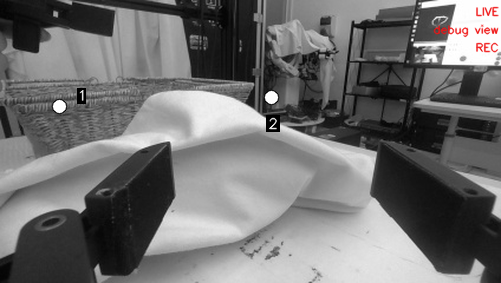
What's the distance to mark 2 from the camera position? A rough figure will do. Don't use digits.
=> Three hundred nine centimetres.
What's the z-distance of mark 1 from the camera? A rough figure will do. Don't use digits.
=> Thirty-one centimetres.
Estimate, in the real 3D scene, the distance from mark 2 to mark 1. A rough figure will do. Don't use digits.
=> Two hundred eighty-seven centimetres.
